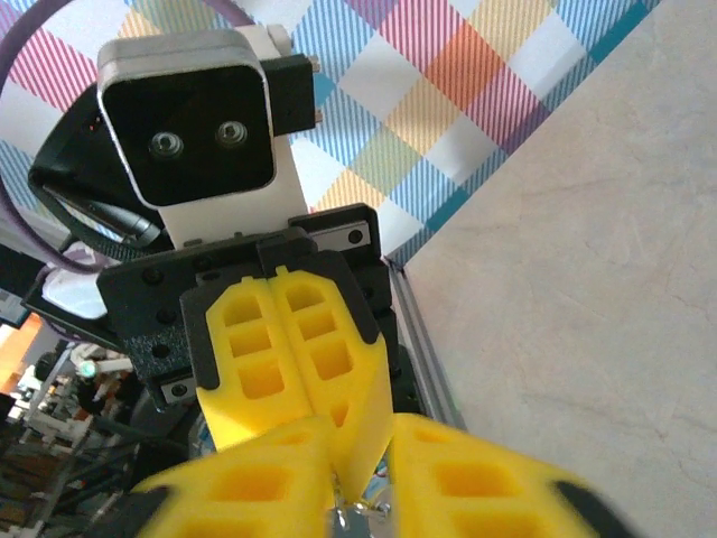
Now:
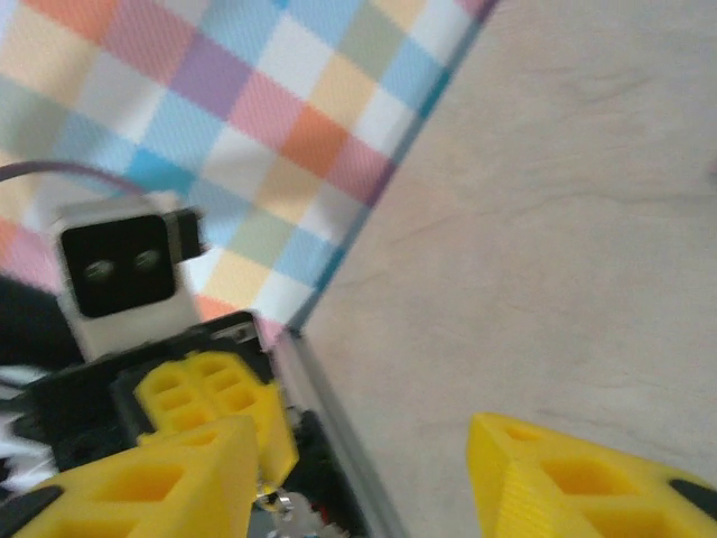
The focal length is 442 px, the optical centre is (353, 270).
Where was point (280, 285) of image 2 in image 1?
[391, 215]
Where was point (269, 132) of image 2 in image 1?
[418, 49]
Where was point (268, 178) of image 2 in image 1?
[405, 100]
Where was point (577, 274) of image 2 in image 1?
out of view
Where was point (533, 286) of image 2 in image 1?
[707, 278]
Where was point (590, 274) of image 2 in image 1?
out of view
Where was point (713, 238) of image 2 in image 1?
out of view
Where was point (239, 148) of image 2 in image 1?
[383, 61]
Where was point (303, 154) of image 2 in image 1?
[448, 79]
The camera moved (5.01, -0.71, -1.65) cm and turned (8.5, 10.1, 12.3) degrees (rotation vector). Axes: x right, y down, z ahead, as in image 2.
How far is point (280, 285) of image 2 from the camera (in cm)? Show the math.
Same point in image 1: (391, 215)
Lens distortion: small
Corrected for the turn = (391, 215) rotated by (-8.5, -10.1, -12.3) degrees = (308, 282)
Shift in x = 308 - 280 = 28 px
Pixels from centre = 308 - 353 = -45 px
Depth = (focal length * move right - pixels from centre * move ahead) / shift = (442 * 5.01 - (-45) * (-1.65)) / 28 = (2214.42 - 74.25) / 28 = 2140.17 / 28 = 76.4 cm
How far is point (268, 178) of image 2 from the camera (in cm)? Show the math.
Same point in image 1: (405, 100)
Lens distortion: small
Corrected for the turn = (405, 100) rotated by (-8.5, -10.1, -12.3) degrees = (298, 173)
Shift in x = 298 - 268 = 30 px
Pixels from centre = 298 - 353 = -55 px
Depth = (focal length * move right - pixels from centre * move ahead) / shift = (442 * 5.01 - (-55) * (-1.65)) / 30 = (2214.42 - 90.75) / 30 = 2123.67 / 30 = 70.8 cm
